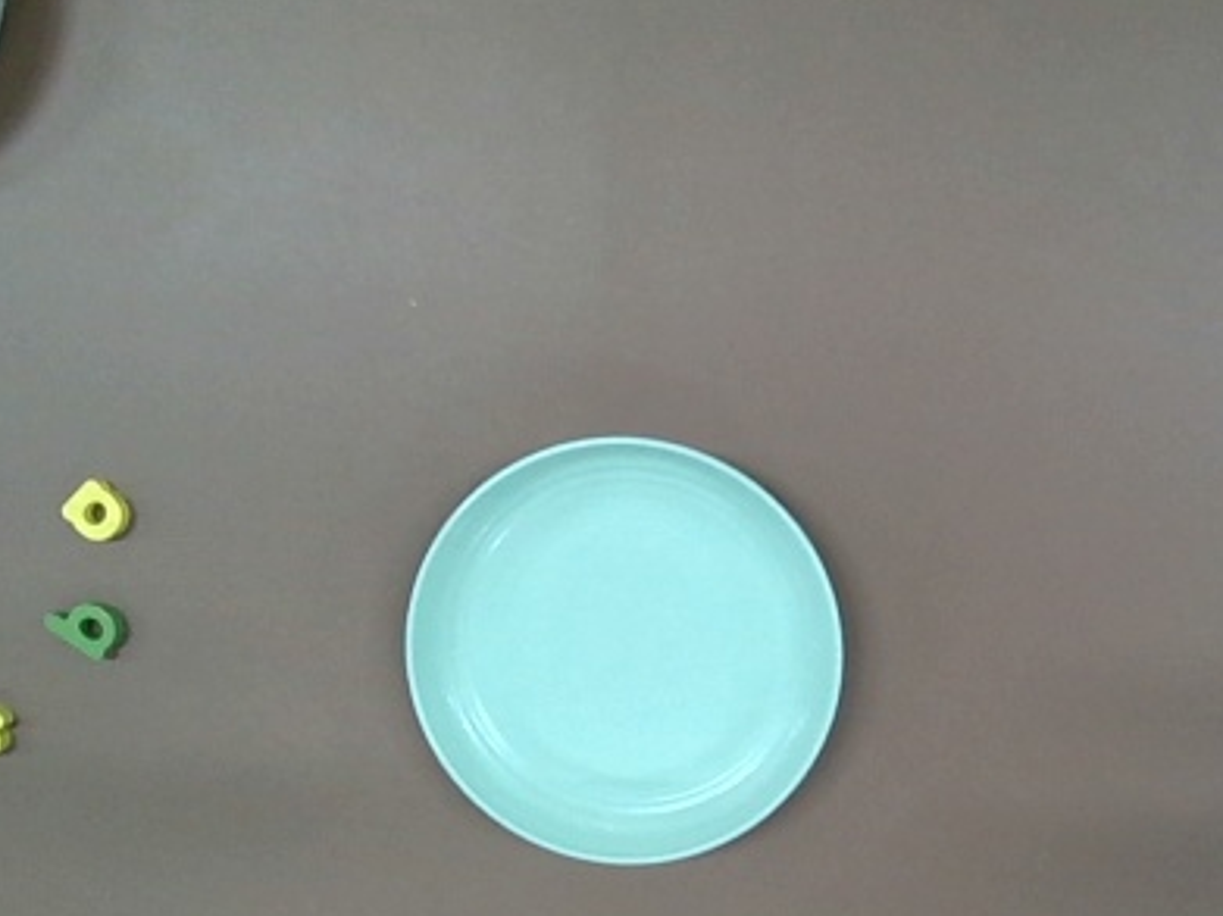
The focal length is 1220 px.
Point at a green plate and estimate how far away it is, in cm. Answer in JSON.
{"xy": [624, 651], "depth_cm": 56.9}
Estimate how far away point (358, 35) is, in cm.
52.9
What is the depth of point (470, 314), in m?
0.548
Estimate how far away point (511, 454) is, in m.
0.559
